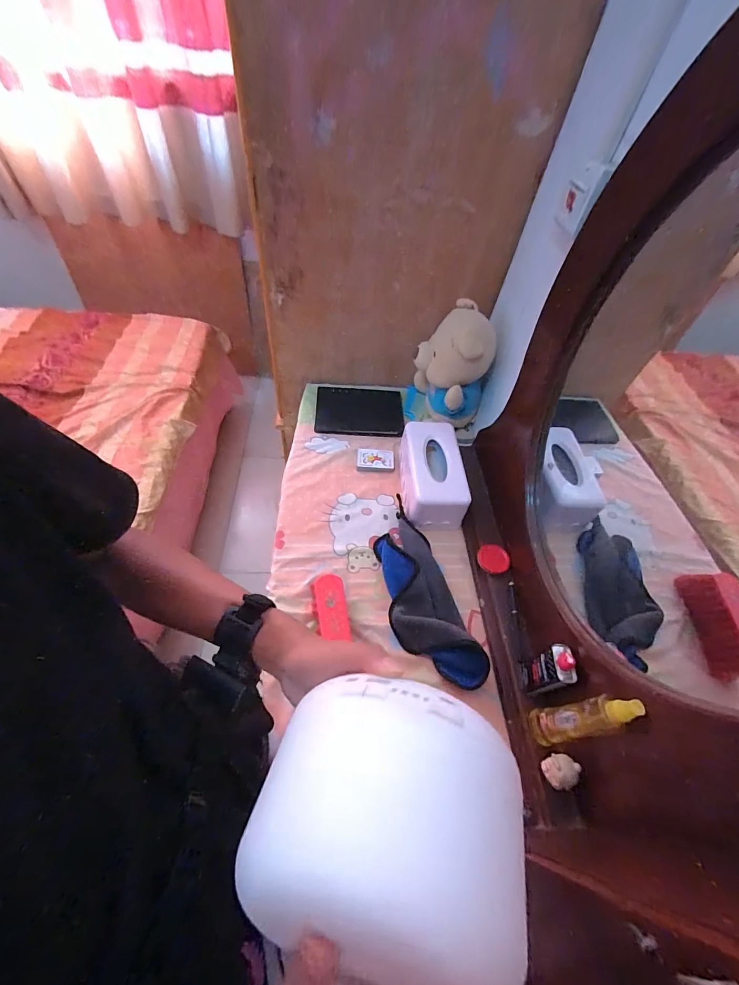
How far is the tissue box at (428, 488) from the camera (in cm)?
86.7
